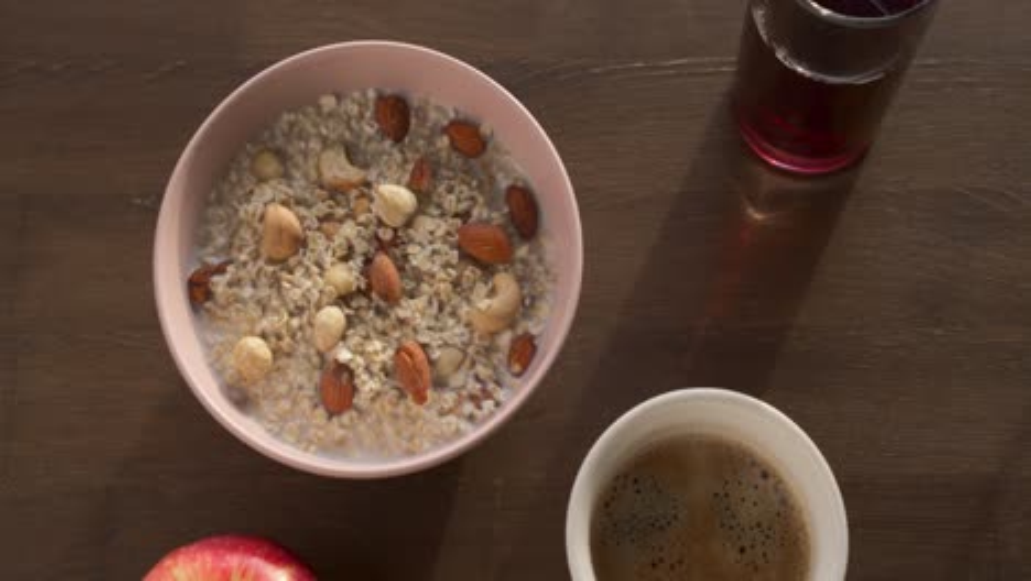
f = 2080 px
Q: Quick sanity check: the cashew nut at <498, 307> more than 43 cm out from the camera? True or false?
A: true
Q: Quick sanity check: the pink ceramic bowl more than 40 cm out from the camera? True or false?
A: true
Q: Quick sanity check: pixel <734, 342> more than 40 cm out from the camera? True or false?
A: true
